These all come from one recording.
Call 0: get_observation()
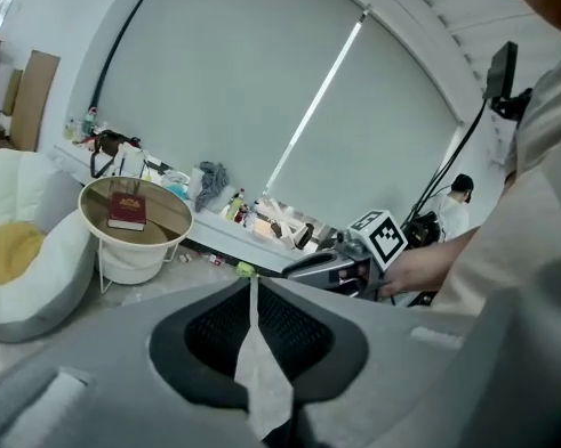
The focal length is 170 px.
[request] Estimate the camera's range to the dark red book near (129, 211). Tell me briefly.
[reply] About 62.1 centimeters.
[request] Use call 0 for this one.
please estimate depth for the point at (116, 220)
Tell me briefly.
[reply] 55.3 centimeters.
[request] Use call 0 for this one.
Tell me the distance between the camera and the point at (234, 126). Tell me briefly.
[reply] Looks like 117.7 centimeters.
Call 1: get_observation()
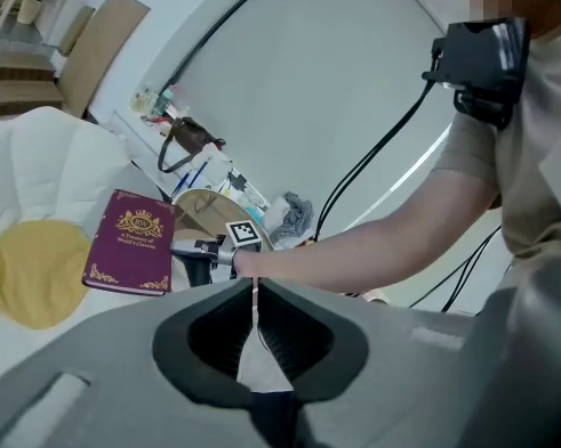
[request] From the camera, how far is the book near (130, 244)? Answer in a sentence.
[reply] The book near (130, 244) sits about 25.9 centimeters away.
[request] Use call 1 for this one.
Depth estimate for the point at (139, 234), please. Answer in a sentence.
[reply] Its depth is about 27.7 centimeters.
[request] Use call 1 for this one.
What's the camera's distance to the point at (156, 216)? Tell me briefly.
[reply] About 31.7 centimeters.
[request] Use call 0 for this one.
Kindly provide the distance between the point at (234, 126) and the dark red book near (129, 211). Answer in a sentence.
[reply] It comes to 97.6 centimeters.
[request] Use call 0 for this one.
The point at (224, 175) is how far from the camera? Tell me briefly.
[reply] Depth: 120.8 centimeters.
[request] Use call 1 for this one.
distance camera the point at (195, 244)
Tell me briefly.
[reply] Estimated at 31.3 centimeters.
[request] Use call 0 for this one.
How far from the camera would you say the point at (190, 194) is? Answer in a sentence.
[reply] I'd say 120.3 centimeters.
